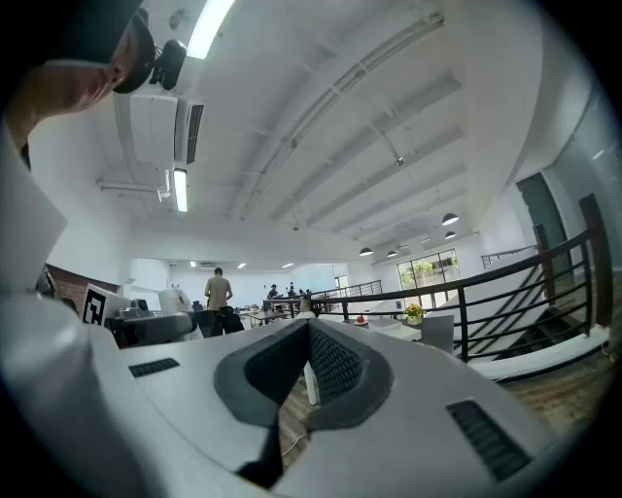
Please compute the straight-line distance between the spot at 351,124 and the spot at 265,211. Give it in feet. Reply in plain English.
Straight line: 12.1 ft.

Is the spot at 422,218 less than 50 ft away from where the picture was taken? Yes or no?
Yes

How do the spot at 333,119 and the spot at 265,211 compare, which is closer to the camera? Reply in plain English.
The spot at 333,119, it seems.

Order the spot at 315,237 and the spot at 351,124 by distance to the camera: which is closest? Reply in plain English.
The spot at 351,124 is in front.

